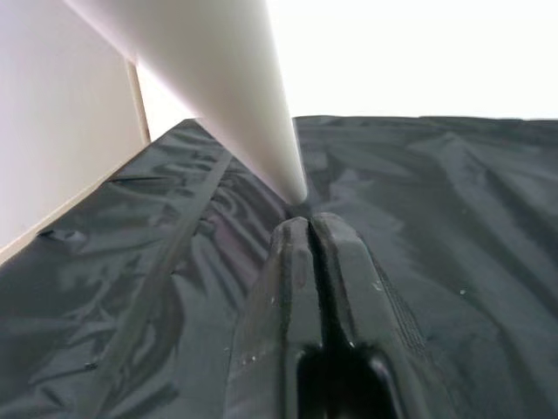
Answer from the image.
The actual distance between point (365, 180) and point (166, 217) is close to seventeen centimetres.
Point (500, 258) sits twenty-two centimetres from the camera.
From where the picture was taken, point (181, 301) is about twenty centimetres away.
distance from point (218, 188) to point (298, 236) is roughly twenty-three centimetres
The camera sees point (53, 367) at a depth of seventeen centimetres.
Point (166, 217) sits twenty-seven centimetres from the camera.
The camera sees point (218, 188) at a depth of thirty-one centimetres.
